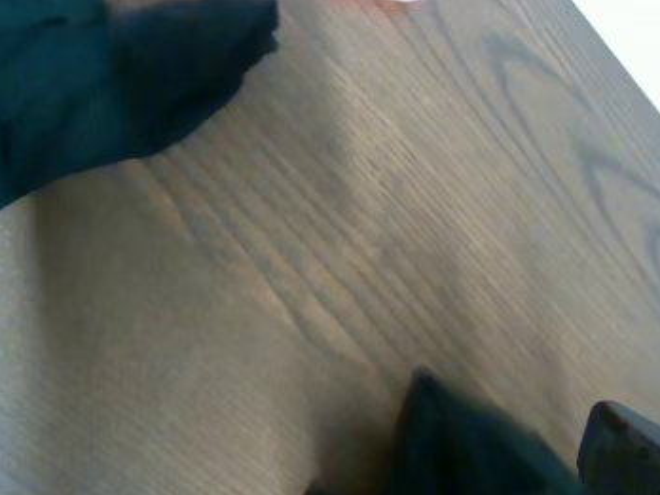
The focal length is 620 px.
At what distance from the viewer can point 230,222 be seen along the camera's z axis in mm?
314

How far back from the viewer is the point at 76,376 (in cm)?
26.7

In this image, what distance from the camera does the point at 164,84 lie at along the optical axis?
0.235m

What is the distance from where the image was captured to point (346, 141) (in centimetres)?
35.8

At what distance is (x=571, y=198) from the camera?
46.3 centimetres

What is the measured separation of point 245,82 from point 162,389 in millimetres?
164

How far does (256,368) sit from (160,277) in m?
0.069

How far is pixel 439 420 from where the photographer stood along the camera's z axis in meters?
0.349

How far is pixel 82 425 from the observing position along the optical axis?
0.873 ft

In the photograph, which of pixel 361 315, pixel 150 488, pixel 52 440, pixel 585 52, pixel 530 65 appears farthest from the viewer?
pixel 585 52

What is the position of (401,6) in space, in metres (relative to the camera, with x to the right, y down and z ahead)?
(0.045, -0.154, 0.392)

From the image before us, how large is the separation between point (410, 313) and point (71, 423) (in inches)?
7.75

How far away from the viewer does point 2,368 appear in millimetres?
250

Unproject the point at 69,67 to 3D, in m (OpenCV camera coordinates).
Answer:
(-0.098, -0.067, 0.220)

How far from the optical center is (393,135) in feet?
1.242

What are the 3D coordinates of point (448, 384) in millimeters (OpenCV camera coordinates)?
(70, 82, 383)

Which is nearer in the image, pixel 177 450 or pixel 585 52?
pixel 177 450

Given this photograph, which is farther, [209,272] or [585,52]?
[585,52]

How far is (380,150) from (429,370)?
134mm

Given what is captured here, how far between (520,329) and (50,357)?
0.294 m

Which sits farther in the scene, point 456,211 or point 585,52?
point 585,52

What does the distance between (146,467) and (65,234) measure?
0.370 ft

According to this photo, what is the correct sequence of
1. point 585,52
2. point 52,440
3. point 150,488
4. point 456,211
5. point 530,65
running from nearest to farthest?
point 52,440
point 150,488
point 456,211
point 530,65
point 585,52
